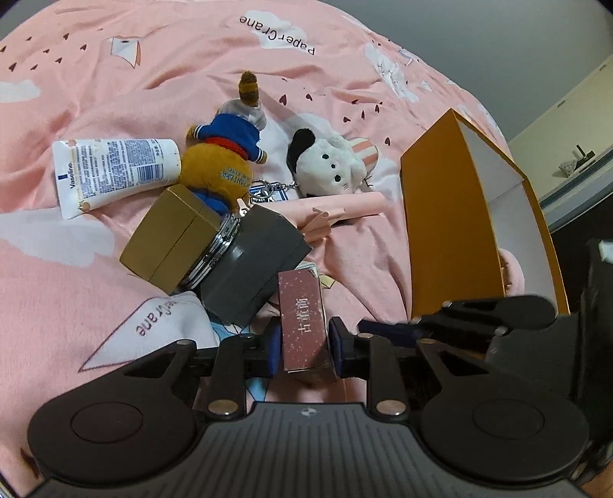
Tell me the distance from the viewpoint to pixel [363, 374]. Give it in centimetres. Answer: Around 10.1 centimetres.
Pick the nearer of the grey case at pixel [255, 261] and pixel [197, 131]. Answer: The grey case at pixel [255, 261].
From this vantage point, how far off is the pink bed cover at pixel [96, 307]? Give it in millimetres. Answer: Around 95 millimetres.
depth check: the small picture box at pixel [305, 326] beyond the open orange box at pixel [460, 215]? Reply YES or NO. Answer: NO.
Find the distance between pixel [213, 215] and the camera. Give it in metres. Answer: Around 0.203 metres.
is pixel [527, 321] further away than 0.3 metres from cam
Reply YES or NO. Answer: NO.
